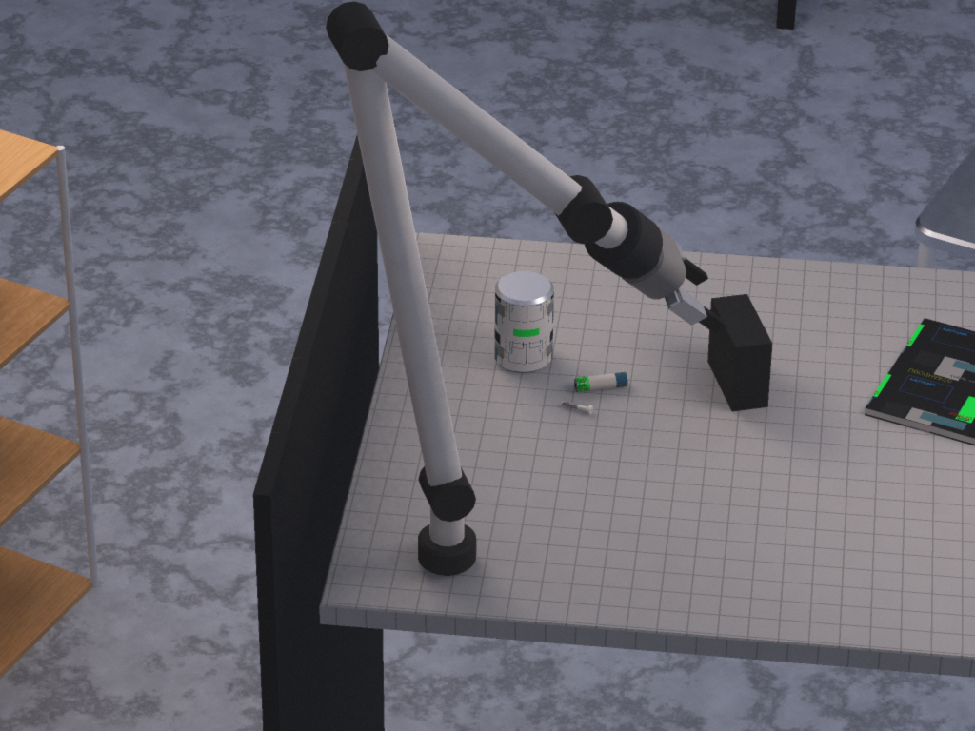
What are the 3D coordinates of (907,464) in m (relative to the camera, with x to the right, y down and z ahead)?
(0.510, 0.121, 3.997)

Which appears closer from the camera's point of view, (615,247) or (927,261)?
(615,247)

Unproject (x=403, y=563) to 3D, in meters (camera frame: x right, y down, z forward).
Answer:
(-0.098, 0.230, 3.835)

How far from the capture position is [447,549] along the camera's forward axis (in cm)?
380.0

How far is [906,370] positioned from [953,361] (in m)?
0.065

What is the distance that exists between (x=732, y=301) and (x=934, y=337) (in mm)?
282

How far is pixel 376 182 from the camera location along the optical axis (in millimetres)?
3494

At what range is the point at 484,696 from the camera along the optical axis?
5.017 metres

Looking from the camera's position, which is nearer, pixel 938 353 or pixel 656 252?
pixel 656 252

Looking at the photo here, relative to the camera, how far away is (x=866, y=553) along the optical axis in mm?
3856

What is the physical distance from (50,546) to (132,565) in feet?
0.473

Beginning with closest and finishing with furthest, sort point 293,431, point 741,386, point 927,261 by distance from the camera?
point 293,431, point 741,386, point 927,261

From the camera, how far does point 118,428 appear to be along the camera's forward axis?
18.270 ft

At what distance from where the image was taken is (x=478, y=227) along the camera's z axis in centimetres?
608.6

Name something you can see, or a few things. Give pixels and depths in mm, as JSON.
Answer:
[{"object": "can", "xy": [524, 322], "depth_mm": 4098}]

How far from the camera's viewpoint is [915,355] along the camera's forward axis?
13.665 ft

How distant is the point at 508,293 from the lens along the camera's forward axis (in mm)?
4097

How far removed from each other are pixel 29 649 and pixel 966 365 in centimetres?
167.8
